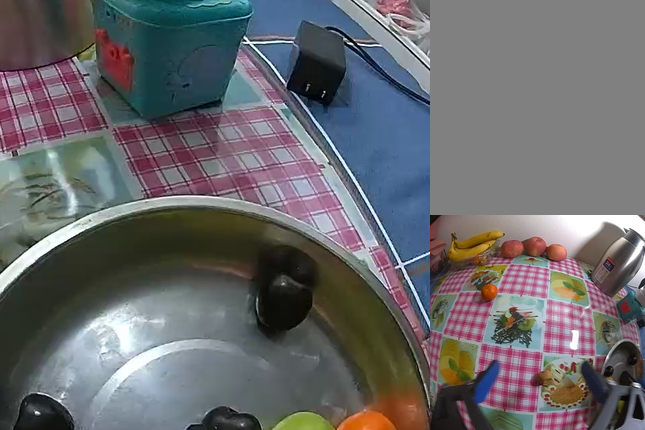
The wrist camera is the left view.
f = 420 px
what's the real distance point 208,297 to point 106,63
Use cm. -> about 16.8 cm
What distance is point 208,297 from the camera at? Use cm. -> about 20.5 cm
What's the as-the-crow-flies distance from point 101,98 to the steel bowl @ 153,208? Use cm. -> about 12.4 cm
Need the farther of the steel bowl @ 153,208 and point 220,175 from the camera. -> point 220,175
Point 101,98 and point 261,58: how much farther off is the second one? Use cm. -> about 6.9 cm
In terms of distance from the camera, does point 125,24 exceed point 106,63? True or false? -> false
